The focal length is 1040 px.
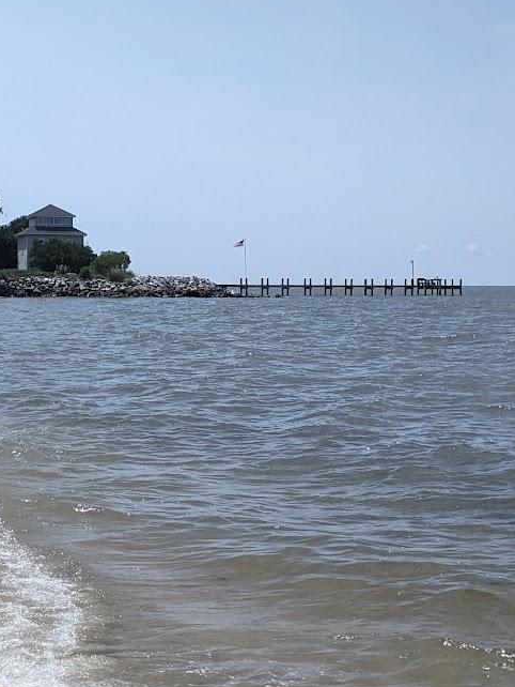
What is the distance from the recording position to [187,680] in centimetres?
618

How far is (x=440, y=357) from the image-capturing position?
32.8m

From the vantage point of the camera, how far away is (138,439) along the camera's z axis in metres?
15.6

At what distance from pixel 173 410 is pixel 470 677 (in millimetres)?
13091

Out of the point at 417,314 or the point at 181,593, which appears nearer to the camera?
the point at 181,593

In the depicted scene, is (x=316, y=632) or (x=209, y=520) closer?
(x=316, y=632)

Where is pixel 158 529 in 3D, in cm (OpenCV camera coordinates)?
(-94, 176, 1001)

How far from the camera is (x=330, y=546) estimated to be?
30.8ft

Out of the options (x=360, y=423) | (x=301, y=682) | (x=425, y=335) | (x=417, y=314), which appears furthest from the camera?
(x=417, y=314)

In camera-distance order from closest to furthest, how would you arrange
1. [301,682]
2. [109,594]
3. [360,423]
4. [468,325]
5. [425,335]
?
[301,682] → [109,594] → [360,423] → [425,335] → [468,325]

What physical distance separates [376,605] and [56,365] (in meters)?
22.4

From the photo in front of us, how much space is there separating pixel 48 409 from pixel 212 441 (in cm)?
461

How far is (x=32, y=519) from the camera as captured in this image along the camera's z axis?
10227mm

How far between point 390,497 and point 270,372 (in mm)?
16089

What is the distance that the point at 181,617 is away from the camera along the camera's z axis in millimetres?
7367

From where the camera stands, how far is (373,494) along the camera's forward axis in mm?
11658

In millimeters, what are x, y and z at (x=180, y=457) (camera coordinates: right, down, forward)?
(-1041, 1530, 14104)

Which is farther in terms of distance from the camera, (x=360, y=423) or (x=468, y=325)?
(x=468, y=325)

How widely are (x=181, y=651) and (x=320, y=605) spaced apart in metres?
1.40

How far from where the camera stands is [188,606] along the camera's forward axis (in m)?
7.64

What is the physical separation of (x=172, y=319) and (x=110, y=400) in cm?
4646

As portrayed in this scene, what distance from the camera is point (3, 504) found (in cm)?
1078

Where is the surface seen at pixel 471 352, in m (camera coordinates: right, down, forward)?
(7.25, 0.31, 35.38)
